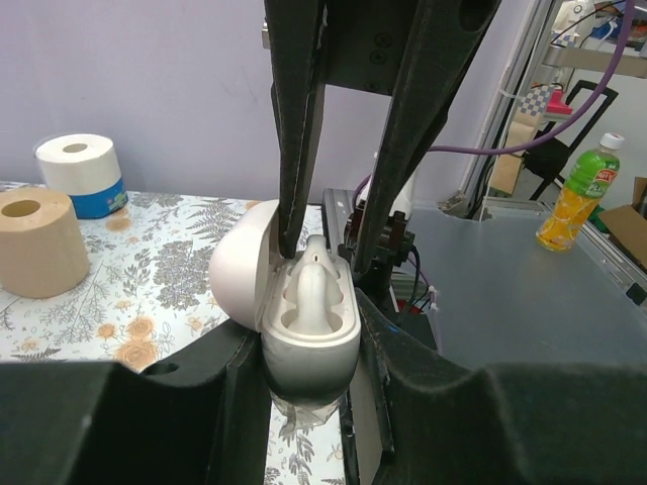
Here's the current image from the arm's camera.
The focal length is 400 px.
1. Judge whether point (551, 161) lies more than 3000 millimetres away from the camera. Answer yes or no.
No
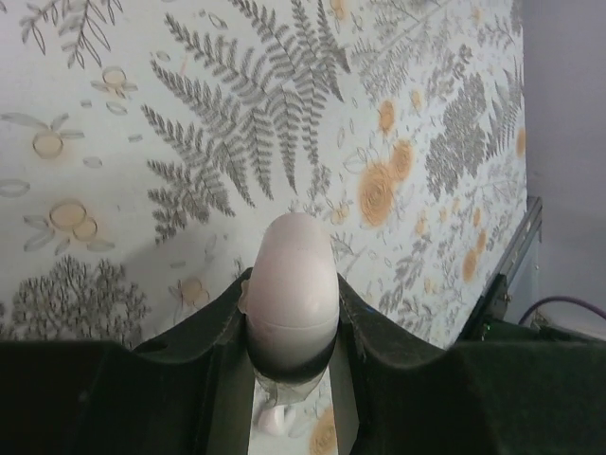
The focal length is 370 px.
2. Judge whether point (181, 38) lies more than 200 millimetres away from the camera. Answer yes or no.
No
